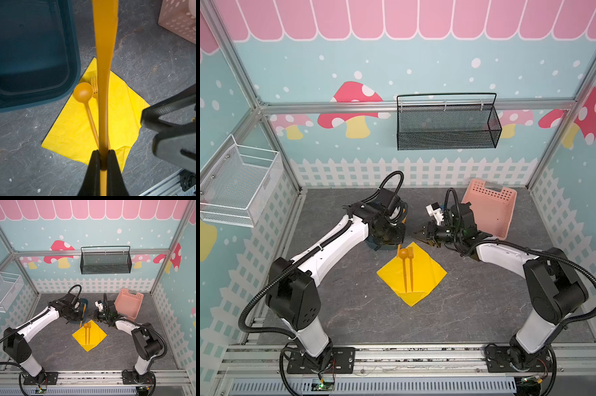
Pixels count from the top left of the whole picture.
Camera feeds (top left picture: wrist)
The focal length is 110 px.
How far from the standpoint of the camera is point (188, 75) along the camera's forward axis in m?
0.32

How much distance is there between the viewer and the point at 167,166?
0.34 m

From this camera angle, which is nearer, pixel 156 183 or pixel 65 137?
pixel 65 137

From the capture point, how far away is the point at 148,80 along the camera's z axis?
280 millimetres

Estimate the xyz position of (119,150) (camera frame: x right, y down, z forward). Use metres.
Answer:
(0.057, 0.124, 0.282)

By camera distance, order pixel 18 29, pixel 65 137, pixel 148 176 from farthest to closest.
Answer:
pixel 148 176, pixel 65 137, pixel 18 29

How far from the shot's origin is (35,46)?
201 mm

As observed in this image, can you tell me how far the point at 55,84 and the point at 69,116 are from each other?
0.07 metres

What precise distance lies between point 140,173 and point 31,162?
0.929 feet

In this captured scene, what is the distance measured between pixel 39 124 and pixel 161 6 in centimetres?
37.6

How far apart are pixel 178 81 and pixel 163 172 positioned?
269 millimetres

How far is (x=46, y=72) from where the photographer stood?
21.2 cm

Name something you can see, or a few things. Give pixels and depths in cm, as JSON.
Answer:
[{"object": "knife", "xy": [104, 68], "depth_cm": 6.8}]

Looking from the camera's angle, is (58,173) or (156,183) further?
(156,183)

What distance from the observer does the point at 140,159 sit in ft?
1.01

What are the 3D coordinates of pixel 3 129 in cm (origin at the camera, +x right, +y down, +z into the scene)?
(-17.3, 5.3, 21.3)

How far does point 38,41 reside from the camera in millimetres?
201

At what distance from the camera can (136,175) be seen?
313 millimetres
